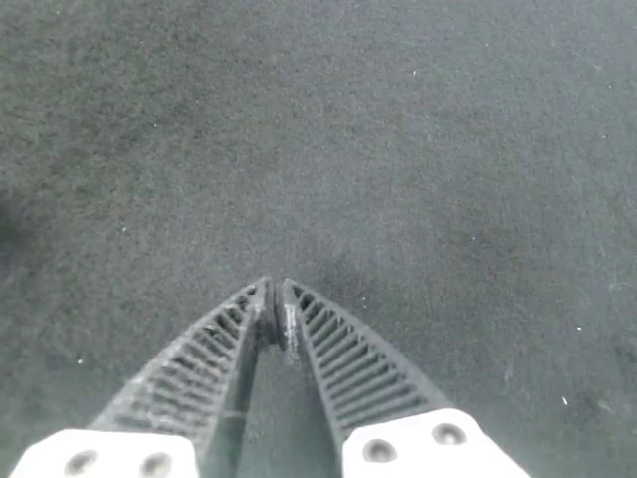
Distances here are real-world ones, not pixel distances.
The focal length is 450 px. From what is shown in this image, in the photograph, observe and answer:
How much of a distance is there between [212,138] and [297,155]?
3.6 centimetres

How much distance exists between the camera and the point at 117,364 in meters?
0.154

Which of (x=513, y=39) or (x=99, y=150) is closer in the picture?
(x=99, y=150)

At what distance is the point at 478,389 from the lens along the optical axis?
176mm

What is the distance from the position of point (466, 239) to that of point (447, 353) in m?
0.051

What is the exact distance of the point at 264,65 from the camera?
20.6cm

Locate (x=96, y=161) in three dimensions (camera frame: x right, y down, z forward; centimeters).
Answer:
(-9.1, -3.0, 17.5)

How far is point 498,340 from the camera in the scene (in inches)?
7.28

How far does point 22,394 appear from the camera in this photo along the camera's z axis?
14.5 cm

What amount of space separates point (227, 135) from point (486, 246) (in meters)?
0.122

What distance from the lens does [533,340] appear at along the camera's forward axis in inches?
7.41

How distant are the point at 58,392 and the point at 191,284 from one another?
0.054 m

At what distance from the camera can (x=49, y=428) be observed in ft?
0.469

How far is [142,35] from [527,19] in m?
0.200

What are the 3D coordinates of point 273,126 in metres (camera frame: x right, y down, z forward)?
(-0.024, -0.049, 0.197)

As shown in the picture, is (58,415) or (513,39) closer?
(58,415)

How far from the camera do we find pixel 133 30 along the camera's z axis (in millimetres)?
199

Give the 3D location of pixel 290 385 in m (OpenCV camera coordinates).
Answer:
(-0.013, 0.049, 0.151)

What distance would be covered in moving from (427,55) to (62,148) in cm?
17.2

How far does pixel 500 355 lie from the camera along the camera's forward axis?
18.3 cm

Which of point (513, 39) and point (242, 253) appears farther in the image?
point (513, 39)
